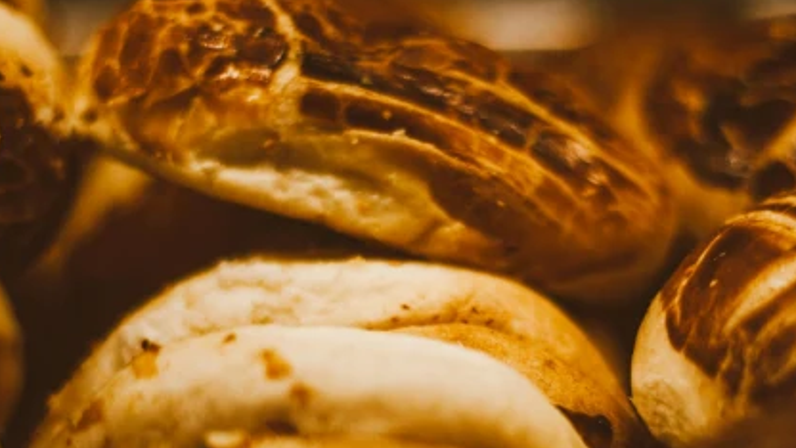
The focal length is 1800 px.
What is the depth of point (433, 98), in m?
0.364
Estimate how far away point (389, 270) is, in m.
0.359
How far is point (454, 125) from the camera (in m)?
0.361
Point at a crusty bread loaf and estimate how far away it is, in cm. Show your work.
Pixel: (377, 133)
Opposite edges: (96, 41), (670, 230)
Apparent size = sqrt((670 - 96)^2 + (230 - 41)^2) = 604 px
True size ≈ 12.2 cm
Distance from the camera = focal length * true size / apparent size = 1800 * 12.2 / 604 = 36.4 cm
